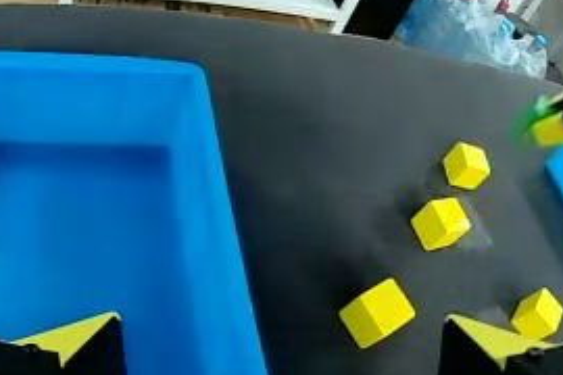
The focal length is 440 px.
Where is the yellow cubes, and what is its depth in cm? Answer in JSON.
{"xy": [380, 311], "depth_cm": 24.8}
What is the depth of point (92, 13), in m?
0.359
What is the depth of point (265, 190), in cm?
30.9
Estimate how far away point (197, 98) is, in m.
0.243
